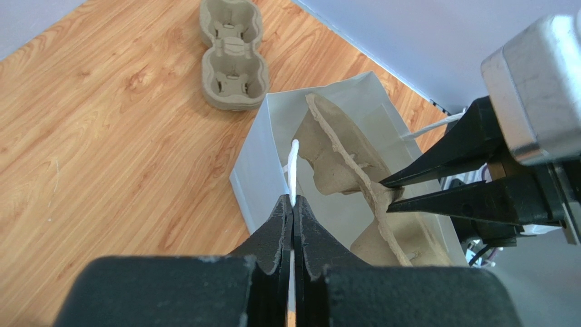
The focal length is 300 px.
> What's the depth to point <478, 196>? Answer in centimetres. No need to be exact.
Around 16 centimeters.
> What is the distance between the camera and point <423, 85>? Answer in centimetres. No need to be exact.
Around 71 centimeters.
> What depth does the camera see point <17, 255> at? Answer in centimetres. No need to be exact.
Around 36 centimeters.
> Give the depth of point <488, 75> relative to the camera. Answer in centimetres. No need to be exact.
Around 10 centimeters.
